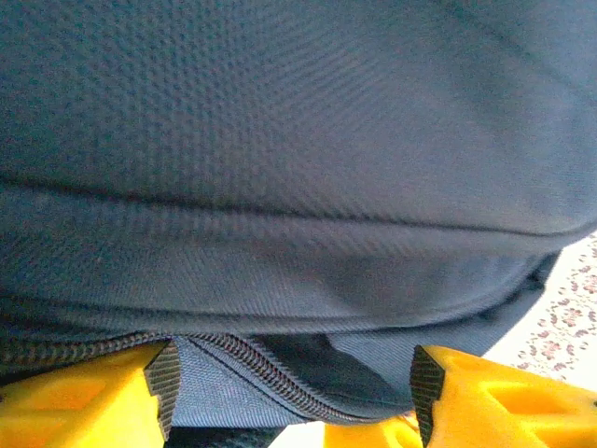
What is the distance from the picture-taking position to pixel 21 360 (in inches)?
2.53

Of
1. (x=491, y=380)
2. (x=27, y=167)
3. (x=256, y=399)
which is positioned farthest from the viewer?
(x=256, y=399)

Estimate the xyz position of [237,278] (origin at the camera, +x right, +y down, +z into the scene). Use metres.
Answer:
(-0.011, 0.010, 0.075)

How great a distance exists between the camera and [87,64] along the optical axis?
4.9cm

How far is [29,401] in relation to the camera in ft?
0.20

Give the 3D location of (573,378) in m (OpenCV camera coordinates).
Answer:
(0.410, 0.221, 0.530)

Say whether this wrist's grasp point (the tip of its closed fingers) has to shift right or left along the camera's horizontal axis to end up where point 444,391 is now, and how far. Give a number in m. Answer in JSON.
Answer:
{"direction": "right", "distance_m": 0.029}

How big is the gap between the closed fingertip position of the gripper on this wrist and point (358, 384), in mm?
30

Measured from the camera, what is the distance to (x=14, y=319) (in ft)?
0.21

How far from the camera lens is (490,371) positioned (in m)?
0.07

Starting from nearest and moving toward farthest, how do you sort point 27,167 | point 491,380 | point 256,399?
point 27,167 < point 491,380 < point 256,399

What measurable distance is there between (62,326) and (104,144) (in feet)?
0.12

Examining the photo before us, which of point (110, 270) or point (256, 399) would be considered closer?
point (110, 270)

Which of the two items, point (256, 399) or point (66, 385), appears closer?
point (66, 385)

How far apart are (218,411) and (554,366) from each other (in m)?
0.63

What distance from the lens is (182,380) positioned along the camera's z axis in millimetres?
92

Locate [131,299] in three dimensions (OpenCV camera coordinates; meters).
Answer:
(-0.031, 0.014, 0.070)

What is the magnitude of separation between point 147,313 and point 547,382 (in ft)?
0.26

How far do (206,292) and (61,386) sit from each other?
1.25 inches

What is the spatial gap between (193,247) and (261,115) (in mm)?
26

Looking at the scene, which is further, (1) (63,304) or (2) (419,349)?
(2) (419,349)

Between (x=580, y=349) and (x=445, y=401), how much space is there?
0.62m

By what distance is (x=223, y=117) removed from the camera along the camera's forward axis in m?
0.06

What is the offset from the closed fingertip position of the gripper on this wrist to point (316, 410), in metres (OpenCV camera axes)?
(0.006, 0.017, 0.009)

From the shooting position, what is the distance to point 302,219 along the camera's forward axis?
0.07 meters

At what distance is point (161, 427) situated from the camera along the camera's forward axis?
0.08 m
